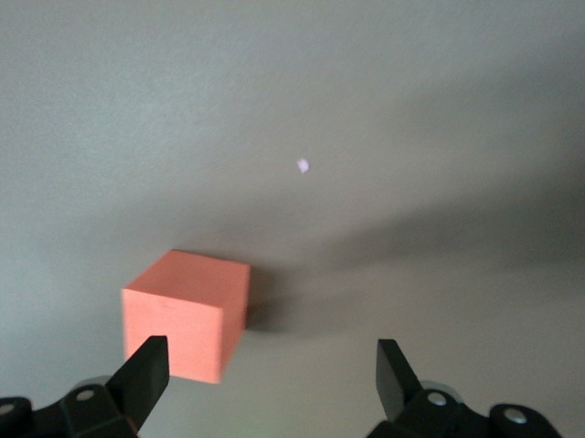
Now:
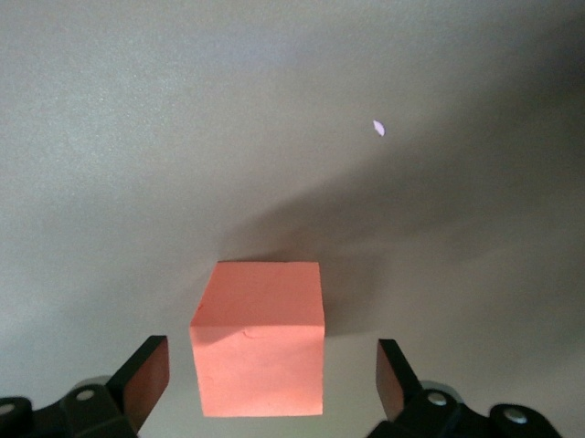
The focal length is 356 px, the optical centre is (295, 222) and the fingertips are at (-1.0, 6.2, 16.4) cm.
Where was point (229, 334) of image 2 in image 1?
[152, 301]
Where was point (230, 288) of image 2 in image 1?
[169, 270]
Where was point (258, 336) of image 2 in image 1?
[174, 307]
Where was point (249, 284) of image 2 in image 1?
[185, 269]
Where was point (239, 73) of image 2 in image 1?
[203, 108]
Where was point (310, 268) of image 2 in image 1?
[239, 268]
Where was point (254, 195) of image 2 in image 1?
[204, 202]
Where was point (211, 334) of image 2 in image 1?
[139, 298]
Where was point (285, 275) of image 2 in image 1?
[216, 268]
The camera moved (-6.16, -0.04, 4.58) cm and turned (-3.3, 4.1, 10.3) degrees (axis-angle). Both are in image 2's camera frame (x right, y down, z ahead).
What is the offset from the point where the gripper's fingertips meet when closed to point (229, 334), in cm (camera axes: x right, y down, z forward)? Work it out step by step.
Match in image 1: (152, 301)
Lens distortion: small
With the camera's turn undone = (152, 301) rotated by (3.3, -4.1, -10.3) degrees = (139, 309)
Disparity in x = 139 - 229 = -90 px
Pixels from centre = 139 - 295 = -156 px
Depth = (focal length * move right - pixels from centre * move ahead) / disparity = (356 * (-6.16) - (-156) * 4.58) / (-90) = (-2192.96 - (-714.48)) / (-90) = -1478.48 / (-90) = 16.4 cm
Right of the camera = (x - centre x) * depth / focal length = (229 - 295) * 16.4 / 356 = -3.0 cm
Down from the camera = (y - centre y) * depth / focal length = (334 - 222) * 16.4 / 356 = 5.2 cm
From the fingertips = (right, down, depth) - fingertips = (-3.0, 5.2, 16.4) - (-1.0, 6.2, 16.4) = (-2.0, -1.0, 0.0) cm
Would the fingertips close on that exact spot? maybe
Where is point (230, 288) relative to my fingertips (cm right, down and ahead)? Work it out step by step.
Match in image 1: (169, 270)
Lens distortion: small
With the camera's turn undone = (169, 270) rotated by (3.3, -4.1, -10.3) degrees = (150, 275)
Disparity in x = 150 - 230 = -80 px
Pixels from centre = 150 - 295 = -145 px
Depth = (focal length * move right - pixels from centre * move ahead) / disparity = (356 * (-6.16) - (-145) * 4.58) / (-80) = (-2192.96 - (-664.1)) / (-80) = -1528.86 / (-80) = 19.1 cm
Right of the camera = (x - centre x) * depth / focal length = (230 - 295) * 19.1 / 356 = -3.5 cm
Down from the camera = (y - centre y) * depth / focal length = (288 - 222) * 19.1 / 356 = 3.5 cm
From the fingertips = (right, down, depth) - fingertips = (-3.5, 3.5, 19.1) - (-1.0, 6.2, 16.4) = (-2.5, -2.7, 2.7) cm
Would the fingertips close on that exact spot? no
